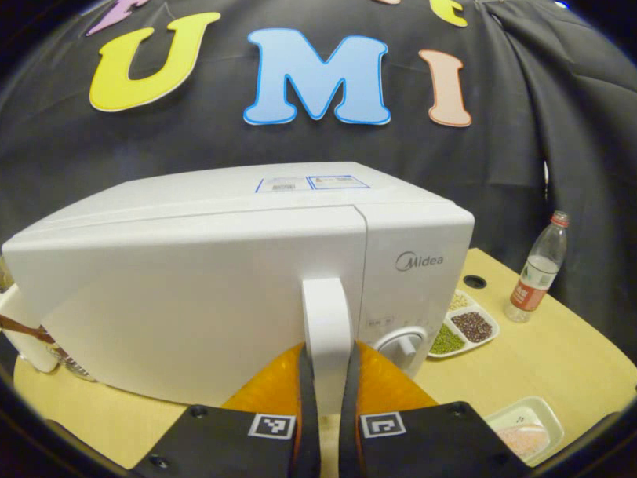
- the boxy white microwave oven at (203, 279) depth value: 12.3 cm
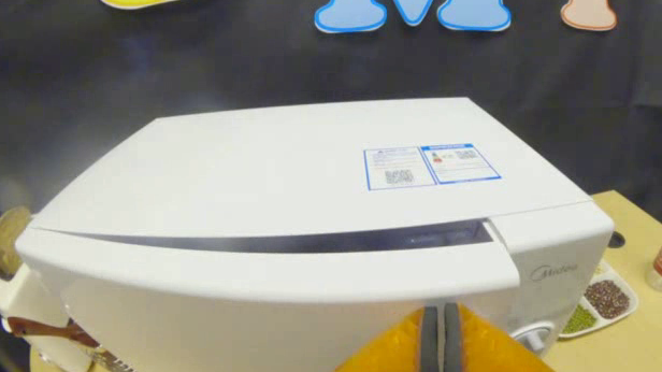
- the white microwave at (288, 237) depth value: 18.0 cm
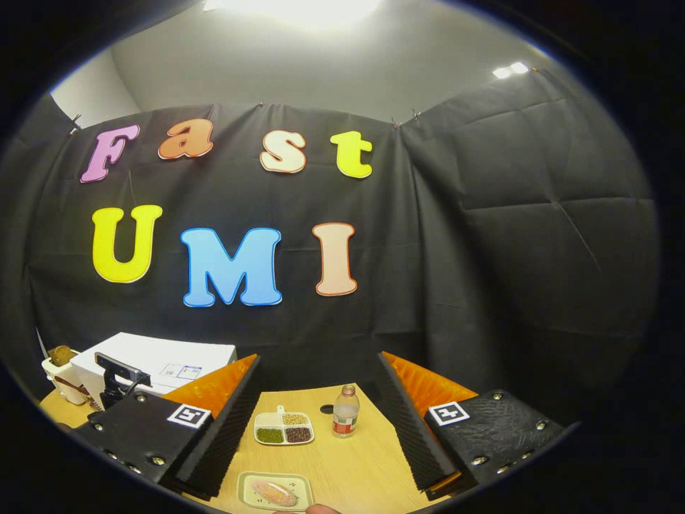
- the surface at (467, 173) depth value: 62.6 cm
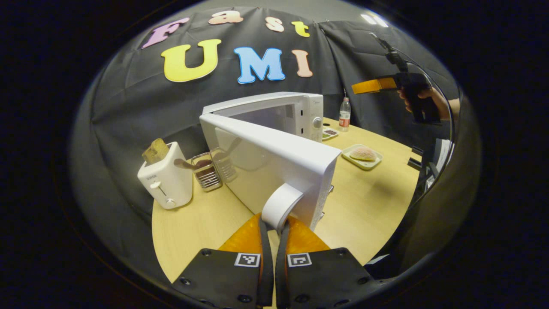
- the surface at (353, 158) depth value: 51.1 cm
